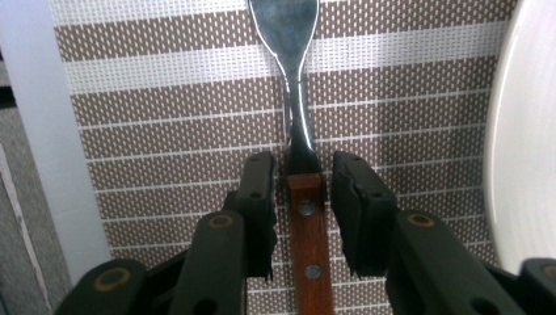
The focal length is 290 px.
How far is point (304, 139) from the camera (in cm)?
10.8
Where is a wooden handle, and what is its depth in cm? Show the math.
Pixel: (307, 223)
Edge pixels: (291, 246), (326, 243)
Size in the image = sqrt((326 - 291)**2 + (246 - 243)**2) = 35 px
Physical size ~ 1.2 cm
Depth = focal length * physical size / size in the image = 290 * 1.2 / 35 = 9.9 cm
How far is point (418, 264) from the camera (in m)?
0.06
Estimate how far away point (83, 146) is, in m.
0.11
